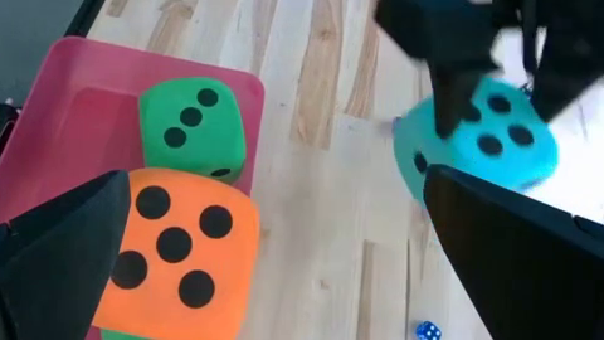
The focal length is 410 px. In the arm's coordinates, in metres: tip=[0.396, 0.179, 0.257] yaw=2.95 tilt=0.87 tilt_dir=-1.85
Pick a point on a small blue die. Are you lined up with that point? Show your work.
Small blue die: at (428, 330)
Where the gripper would land, going straight down: (246, 263)
Offset right in the picture ≈ 0.174 m
Offset up in the picture ≈ -0.023 m
Picture right, in the arm's axes = (cos(yaw), sin(yaw)) = (cos(2.95), sin(2.95)) = (-0.982, 0.190)
Picture up, in the arm's axes = (-sin(yaw), cos(yaw)) = (-0.190, -0.982)
Move = offset right * picture right + offset up * picture up = 0.174 * (-0.982, 0.190) + (-0.023) * (-0.190, -0.982) = (-0.166, 0.056) m
New position = tip + move = (0.396, 0.179) + (-0.166, 0.056) = (0.230, 0.235) m
Length of the move = sqrt((-0.166)^2 + 0.056^2) = 0.175 m
Lined up (within 0.02 m)? 0.175 >= 0.02, so no
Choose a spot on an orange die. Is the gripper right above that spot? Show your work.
Orange die: at (173, 301)
Where the gripper would land, going straight down: (246, 263)
Offset right in the picture ≈ -0.033 m
Offset up in the picture ≈ -0.018 m
Picture right, in the arm's axes = (cos(yaw), sin(yaw)) = (cos(2.95), sin(2.95)) = (-0.982, 0.190)
Picture up, in the arm's axes = (-sin(yaw), cos(yaw)) = (-0.190, -0.982)
Move = offset right * picture right + offset up * picture up = -0.033 * (-0.982, 0.190) + (-0.018) * (-0.190, -0.982) = (0.036, 0.011) m
New position = tip + move = (0.396, 0.179) + (0.036, 0.011) = (0.432, 0.190) m
Length of the move = sqrt(0.036^2 + 0.011^2) = 0.038 m
Lined up (within 0.02 m)? 0.038 >= 0.02, so no
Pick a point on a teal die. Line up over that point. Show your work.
Teal die: at (500, 147)
Where the gripper would land, going straight down: (246, 263)
Offset right in the picture ≈ 0.170 m
Offset up in the picture ≈ 0.080 m
Picture right, in the arm's axes = (cos(yaw), sin(yaw)) = (cos(2.95), sin(2.95)) = (-0.982, 0.190)
Picture up, in the arm's axes = (-sin(yaw), cos(yaw)) = (-0.190, -0.982)
Move = offset right * picture right + offset up * picture up = 0.170 * (-0.982, 0.190) + 0.080 * (-0.190, -0.982) = (-0.182, -0.046) m
New position = tip + move = (0.396, 0.179) + (-0.182, -0.046) = (0.214, 0.133) m
Length of the move = sqrt((-0.182)^2 + (-0.046)^2) = 0.188 m
Lined up before the move (within 0.02 m)? 0.188 >= 0.02, so no
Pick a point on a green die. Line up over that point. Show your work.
Green die: at (190, 117)
Where the gripper would land, going straight down: (246, 263)
Offset right in the picture ≈ -0.036 m
Offset up in the picture ≈ 0.119 m
Picture right, in the arm's axes = (cos(yaw), sin(yaw)) = (cos(2.95), sin(2.95)) = (-0.982, 0.190)
Picture up, in the arm's axes = (-sin(yaw), cos(yaw)) = (-0.190, -0.982)
Move = offset right * picture right + offset up * picture up = -0.036 * (-0.982, 0.190) + 0.119 * (-0.190, -0.982) = (0.013, -0.124) m
New position = tip + move = (0.396, 0.179) + (0.013, -0.124) = (0.409, 0.055) m
Length of the move = sqrt(0.013^2 + (-0.124)^2) = 0.125 m
Lined up before the move (within 0.02 m)? 0.125 >= 0.02, so no
